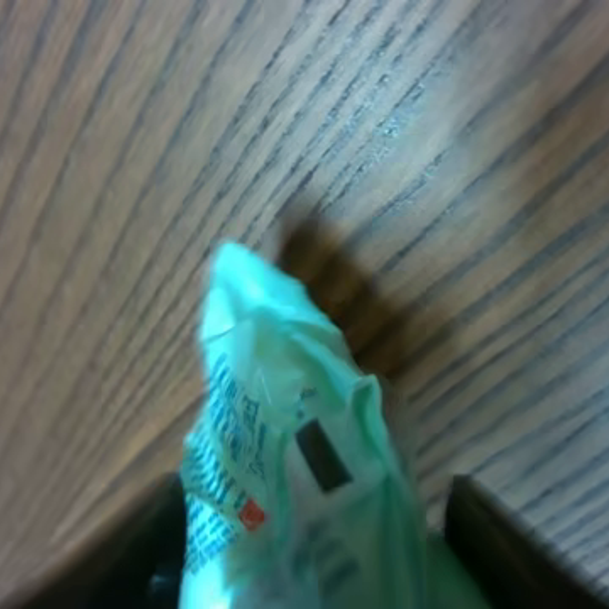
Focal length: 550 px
Measured at the fingertips, my distance to the pale green packet is 14 millimetres.
